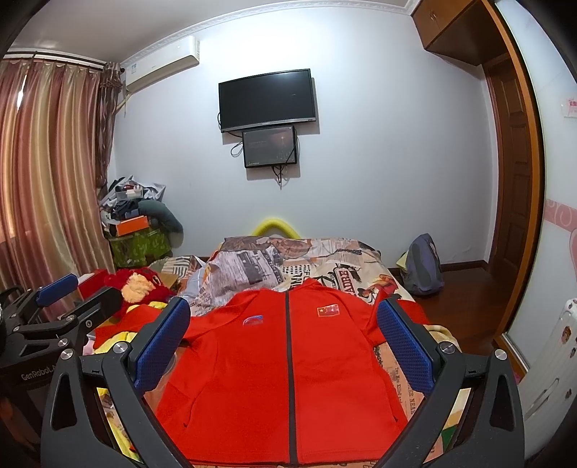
How long would a straight line from the spot at pixel 317,82 to the backpack at 426,263 be in feet? Round it. Just the number.
5
Along the viewing direction, how far away is the backpack at 426,263 in feet? Round it. Just the number.
5
Tell me if the spot at pixel 189,261 is beyond 2 feet from the camera. Yes or no?
Yes
Would you say the spot at pixel 402,203 lies more than 8 feet from where the camera is? Yes or no?
No
Can you tell if the spot at pixel 246,323 is closer to the camera than the spot at pixel 317,82? Yes or no?
Yes
Can you estimate how far the spot at pixel 189,261 is from the spot at pixel 382,65 in feet? Round it. Just the number.
7
